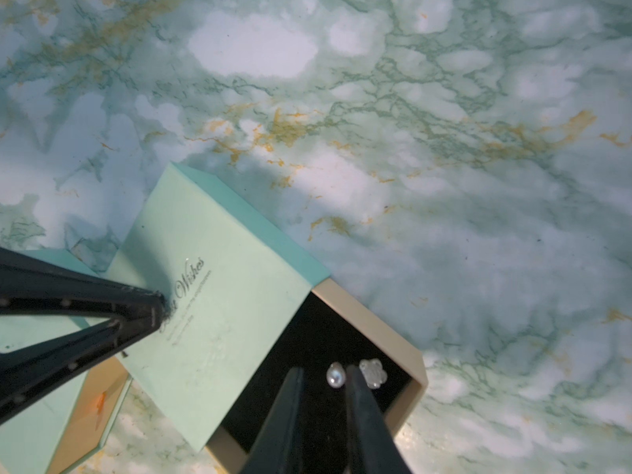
Query: Please give distance of point column 606, row 103 from point column 502, row 335. Use m. Reply in plain English.
Result: It's about 0.108m.
Query: How far from point column 467, row 155 is point column 538, row 315 (m)? Reply in plain English.
Result: 0.077m
Query: Estimate depth: point column 60, row 249. Use m. Reply in plain English.
Result: Close to 0.187m.
Query: What is the distance between point column 469, row 432 and point column 476, row 390, measured point to point (m)? Reply in plain English.
Result: Just about 0.019m.
Query: How far away does point column 467, row 155 sit from the point where this was shot (m)? Reply in plain English.
Result: About 0.130m.
Query: what is distance of point column 606, row 103 to the camera
Use m. Reply in plain English.
Result: Point column 606, row 103 sits about 0.117m away.
Query: distance camera point column 469, row 432
Use m. Reply in plain English.
Result: Somewhere near 0.126m.
Query: what depth is point column 538, row 315 at
Use m. Reply in plain English.
Result: Somewhere near 0.121m.
